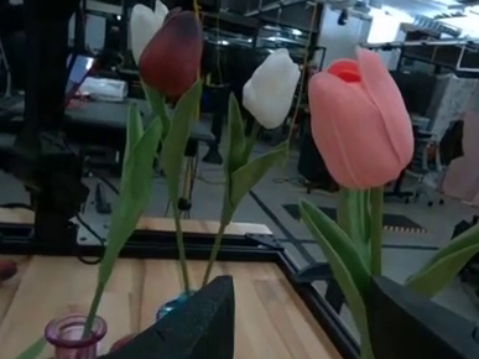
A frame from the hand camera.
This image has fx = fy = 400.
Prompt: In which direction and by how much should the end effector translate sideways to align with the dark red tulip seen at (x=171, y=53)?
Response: left 0.06 meters

